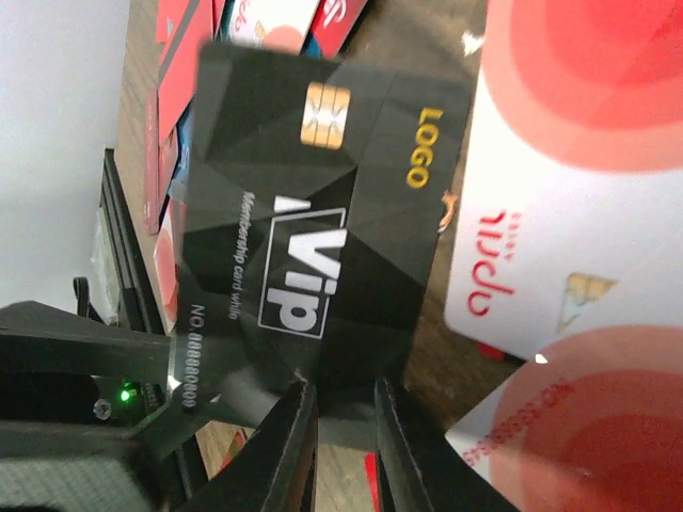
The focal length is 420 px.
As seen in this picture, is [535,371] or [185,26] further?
[185,26]

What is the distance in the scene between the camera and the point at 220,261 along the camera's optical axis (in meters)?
0.092

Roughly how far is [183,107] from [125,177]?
19.4 cm

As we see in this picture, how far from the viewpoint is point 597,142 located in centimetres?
6.1

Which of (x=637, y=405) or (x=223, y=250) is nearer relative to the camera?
(x=637, y=405)

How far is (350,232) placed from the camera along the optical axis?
87mm

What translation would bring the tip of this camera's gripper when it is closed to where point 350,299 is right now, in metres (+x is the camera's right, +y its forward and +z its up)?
(0.001, -0.004, 0.025)

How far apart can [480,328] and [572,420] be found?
2.1cm

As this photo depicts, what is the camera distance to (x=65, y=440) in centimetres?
7.1

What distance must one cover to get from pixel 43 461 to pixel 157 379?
0.121ft

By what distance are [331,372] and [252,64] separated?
2.67 inches

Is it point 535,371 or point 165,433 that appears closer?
point 535,371

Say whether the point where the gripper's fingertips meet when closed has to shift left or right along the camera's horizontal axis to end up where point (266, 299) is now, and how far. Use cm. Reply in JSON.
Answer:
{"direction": "left", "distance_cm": 1.8}

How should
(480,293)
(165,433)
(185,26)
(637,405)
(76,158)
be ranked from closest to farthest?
1. (637,405)
2. (480,293)
3. (165,433)
4. (185,26)
5. (76,158)

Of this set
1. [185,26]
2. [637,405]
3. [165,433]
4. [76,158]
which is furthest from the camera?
[76,158]

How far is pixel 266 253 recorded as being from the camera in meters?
0.090

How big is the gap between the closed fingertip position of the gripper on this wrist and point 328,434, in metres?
0.010

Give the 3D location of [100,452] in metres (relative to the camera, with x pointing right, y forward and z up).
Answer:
(-0.040, 0.069, -0.033)

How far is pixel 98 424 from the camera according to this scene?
0.130 meters

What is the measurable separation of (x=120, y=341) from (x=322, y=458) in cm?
6.6

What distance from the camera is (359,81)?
0.080 m

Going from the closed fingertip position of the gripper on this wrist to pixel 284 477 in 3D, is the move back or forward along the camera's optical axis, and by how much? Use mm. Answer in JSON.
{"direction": "back", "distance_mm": 36}

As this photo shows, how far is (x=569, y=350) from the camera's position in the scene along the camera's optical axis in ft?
0.212

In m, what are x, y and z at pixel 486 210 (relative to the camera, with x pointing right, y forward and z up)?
(0.027, 0.076, 0.008)

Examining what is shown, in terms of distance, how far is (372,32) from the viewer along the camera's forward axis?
0.101 metres

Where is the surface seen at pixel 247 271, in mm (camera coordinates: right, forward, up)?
(-20, 91, -3)

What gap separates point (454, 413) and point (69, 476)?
70 mm
